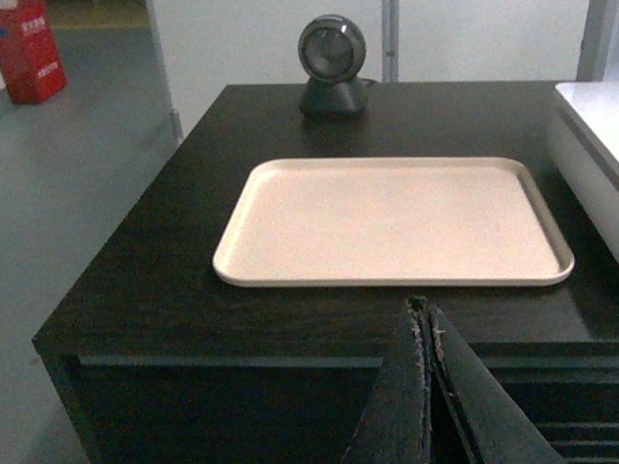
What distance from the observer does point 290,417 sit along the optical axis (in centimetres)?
43.6

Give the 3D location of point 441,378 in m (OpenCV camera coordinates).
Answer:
(0.019, 0.022, 0.080)

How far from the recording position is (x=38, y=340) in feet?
1.414

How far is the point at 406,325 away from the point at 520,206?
0.472 meters

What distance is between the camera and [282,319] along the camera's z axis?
0.423m

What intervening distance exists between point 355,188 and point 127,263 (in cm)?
23.5

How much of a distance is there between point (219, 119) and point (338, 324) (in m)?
0.453

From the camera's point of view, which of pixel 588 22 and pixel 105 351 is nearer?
pixel 105 351

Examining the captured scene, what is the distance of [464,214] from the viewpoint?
517mm

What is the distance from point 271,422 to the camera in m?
0.442

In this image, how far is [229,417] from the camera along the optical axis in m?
0.443

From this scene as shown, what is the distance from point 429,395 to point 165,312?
1.269 ft

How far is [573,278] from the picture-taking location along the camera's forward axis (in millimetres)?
423

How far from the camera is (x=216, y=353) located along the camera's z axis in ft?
1.355

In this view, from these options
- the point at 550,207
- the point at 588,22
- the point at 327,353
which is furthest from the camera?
the point at 588,22

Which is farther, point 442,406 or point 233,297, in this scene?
point 233,297

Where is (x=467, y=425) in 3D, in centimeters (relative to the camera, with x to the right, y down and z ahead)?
(2.1, 2.5, 7.0)

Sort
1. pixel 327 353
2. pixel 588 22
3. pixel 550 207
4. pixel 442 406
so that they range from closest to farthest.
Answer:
pixel 442 406 < pixel 327 353 < pixel 550 207 < pixel 588 22

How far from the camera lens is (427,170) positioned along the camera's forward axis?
0.597 meters

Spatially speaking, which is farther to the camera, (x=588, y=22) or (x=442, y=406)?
(x=588, y=22)

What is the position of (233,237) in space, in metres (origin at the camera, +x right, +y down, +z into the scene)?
(-0.068, 0.005, 0.509)

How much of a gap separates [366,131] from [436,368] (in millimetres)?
648

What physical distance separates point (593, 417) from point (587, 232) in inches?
6.44
